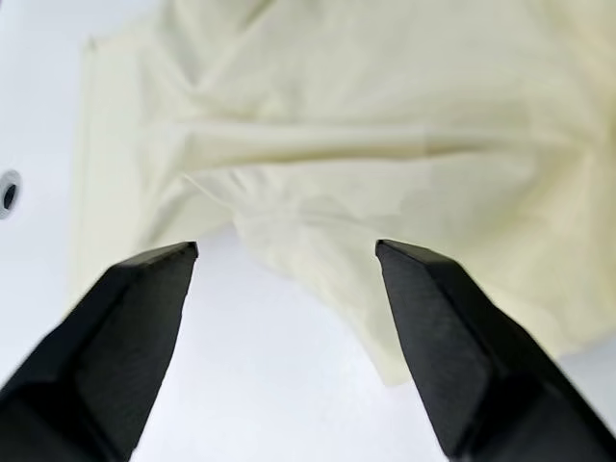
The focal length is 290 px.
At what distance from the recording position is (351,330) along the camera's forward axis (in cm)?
17.7

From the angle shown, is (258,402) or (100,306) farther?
(258,402)

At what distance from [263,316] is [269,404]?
0.056 metres

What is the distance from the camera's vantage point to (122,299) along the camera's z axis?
0.061 m

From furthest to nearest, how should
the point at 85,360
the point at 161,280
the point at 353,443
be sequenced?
the point at 353,443
the point at 161,280
the point at 85,360

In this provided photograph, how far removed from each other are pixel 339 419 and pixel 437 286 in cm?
14.4

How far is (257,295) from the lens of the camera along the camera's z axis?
0.202 metres

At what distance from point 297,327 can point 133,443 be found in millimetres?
129

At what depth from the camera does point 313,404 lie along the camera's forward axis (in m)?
0.179

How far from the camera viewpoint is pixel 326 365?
17.9cm

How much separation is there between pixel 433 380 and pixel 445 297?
21mm

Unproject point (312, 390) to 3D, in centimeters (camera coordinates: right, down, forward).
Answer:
(0.2, 9.0, 18.0)

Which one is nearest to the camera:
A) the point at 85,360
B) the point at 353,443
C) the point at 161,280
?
the point at 85,360

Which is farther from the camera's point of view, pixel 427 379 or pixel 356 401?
pixel 356 401

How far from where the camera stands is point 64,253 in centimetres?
29.7

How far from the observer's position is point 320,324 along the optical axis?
0.184 m

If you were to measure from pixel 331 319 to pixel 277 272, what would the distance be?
0.048 m

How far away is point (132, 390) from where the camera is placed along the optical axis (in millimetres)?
64

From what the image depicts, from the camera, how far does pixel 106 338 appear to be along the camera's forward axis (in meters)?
0.057

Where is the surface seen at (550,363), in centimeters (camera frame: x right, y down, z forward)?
(4.3, 2.1, 5.2)

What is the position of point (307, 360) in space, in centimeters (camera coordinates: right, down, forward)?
(-0.1, 7.3, 18.4)

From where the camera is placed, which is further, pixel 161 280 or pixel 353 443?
pixel 353 443
